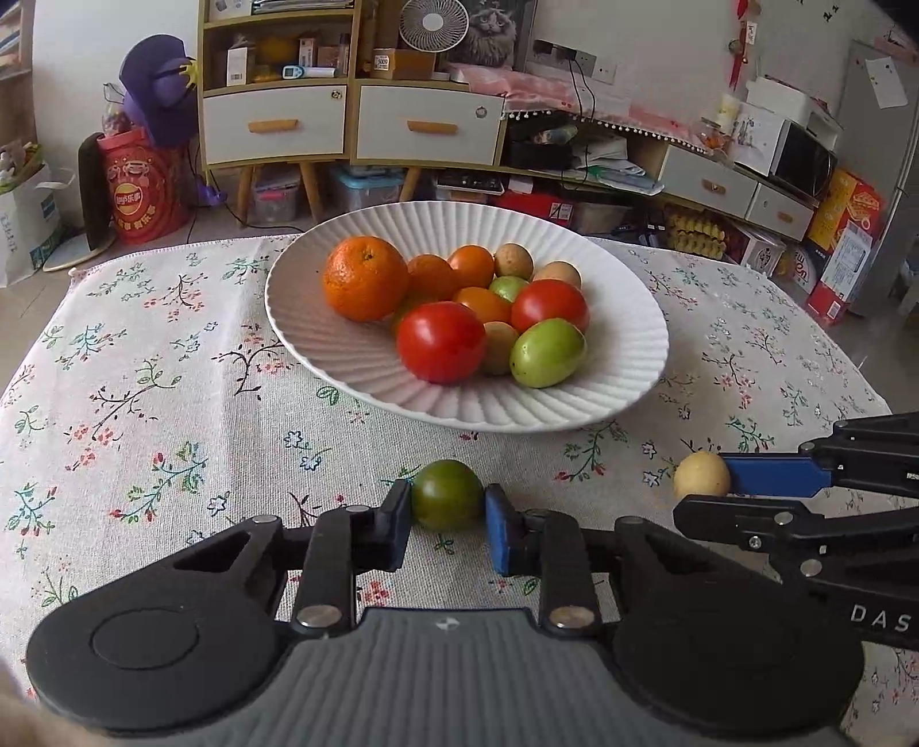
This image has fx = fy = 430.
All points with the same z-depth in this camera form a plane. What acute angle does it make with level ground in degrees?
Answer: 48°
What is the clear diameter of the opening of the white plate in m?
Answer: 0.194m
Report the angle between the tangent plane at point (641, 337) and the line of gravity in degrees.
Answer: 58°
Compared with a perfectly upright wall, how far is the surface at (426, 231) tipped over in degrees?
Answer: 63°
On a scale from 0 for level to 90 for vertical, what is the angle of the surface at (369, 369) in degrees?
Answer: 28°
